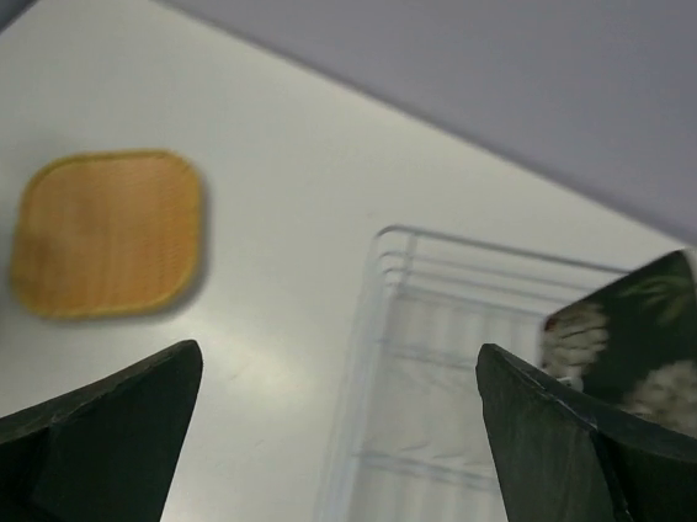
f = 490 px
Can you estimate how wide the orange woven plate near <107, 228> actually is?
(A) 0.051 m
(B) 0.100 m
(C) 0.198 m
(C)
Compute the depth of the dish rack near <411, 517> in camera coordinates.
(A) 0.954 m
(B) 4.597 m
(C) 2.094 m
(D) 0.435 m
(D)
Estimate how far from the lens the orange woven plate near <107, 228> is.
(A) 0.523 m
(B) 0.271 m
(A)
